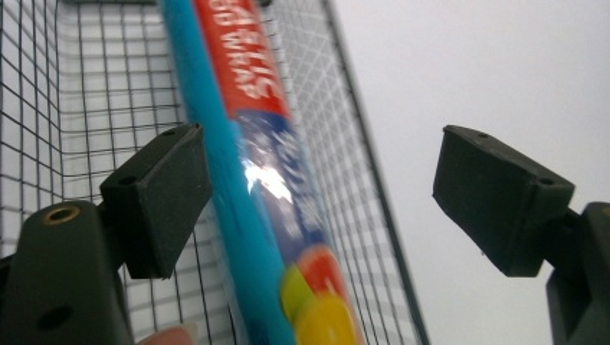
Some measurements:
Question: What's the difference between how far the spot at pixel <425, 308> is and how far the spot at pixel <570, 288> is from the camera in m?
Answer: by 0.143 m

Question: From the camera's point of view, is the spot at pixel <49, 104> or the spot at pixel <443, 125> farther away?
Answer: The spot at pixel <443, 125> is deeper.

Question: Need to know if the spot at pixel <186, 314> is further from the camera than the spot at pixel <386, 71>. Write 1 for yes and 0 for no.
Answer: 0

